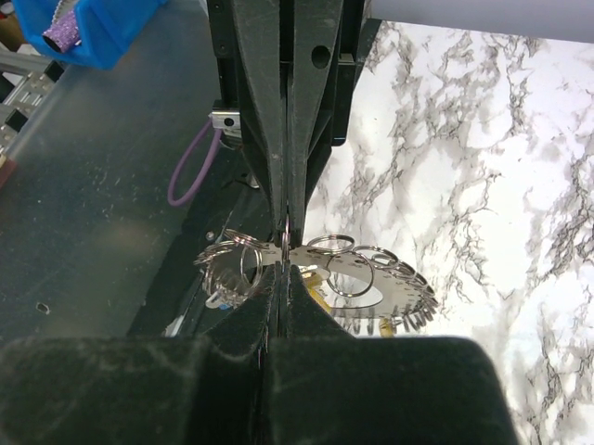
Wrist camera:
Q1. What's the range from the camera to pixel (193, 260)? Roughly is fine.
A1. 19 inches

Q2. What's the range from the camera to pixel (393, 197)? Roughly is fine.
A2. 18 inches

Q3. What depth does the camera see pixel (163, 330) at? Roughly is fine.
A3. 17 inches

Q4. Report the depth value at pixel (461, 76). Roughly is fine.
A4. 21 inches

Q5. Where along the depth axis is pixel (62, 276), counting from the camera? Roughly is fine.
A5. 20 inches

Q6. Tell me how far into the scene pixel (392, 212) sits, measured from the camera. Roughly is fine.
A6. 18 inches

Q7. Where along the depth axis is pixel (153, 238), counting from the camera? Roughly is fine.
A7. 20 inches

